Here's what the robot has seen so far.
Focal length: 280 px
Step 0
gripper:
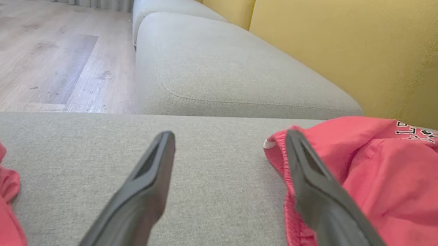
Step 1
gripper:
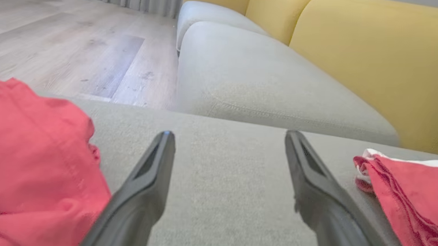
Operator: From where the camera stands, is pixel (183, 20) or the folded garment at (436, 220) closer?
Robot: folded garment at (436, 220)
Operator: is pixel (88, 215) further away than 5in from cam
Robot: yes
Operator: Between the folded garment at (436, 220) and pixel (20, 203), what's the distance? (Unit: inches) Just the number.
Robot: 12.6
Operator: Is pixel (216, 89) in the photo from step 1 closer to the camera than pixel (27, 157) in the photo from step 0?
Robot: no
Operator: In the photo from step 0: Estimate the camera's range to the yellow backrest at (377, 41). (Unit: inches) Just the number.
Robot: 30.1
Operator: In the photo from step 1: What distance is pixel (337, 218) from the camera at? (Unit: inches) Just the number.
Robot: 2.7
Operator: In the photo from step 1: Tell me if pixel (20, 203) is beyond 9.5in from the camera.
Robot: no
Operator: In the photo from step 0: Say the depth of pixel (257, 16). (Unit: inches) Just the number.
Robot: 60.6
